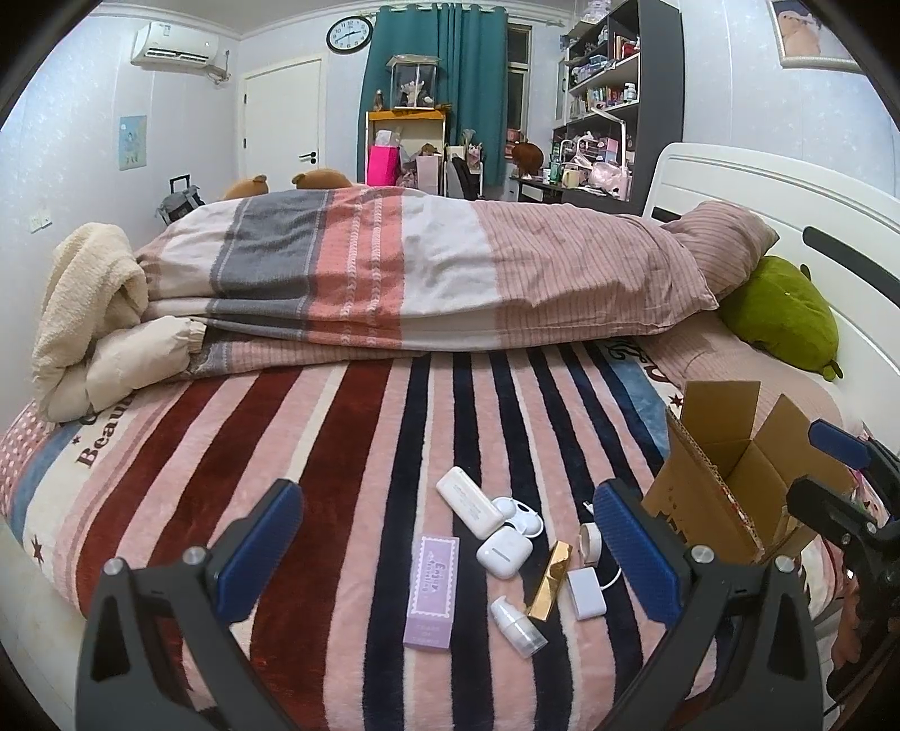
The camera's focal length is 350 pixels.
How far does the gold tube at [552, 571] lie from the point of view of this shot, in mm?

276

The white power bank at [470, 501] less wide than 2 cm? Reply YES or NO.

NO

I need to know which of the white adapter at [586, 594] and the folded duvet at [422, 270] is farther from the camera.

folded duvet

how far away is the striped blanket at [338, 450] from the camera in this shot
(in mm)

406

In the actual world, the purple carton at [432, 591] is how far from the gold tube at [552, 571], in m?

0.114

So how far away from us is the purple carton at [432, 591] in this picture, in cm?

24.6

